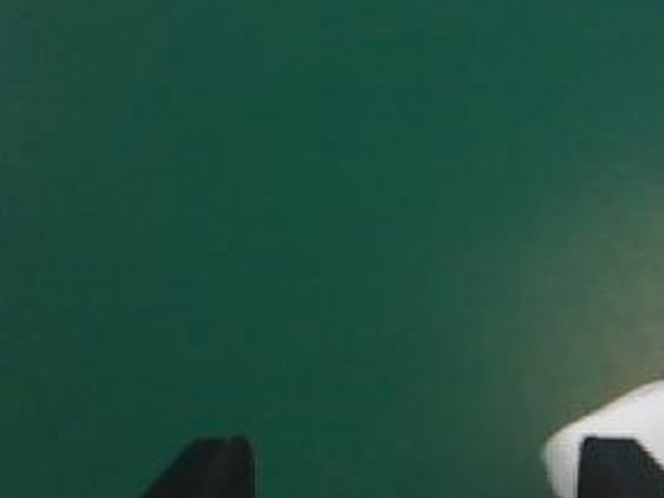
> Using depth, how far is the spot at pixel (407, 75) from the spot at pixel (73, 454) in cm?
14.8
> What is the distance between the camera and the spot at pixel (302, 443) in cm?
30.2
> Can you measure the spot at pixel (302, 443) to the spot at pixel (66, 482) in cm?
8.1
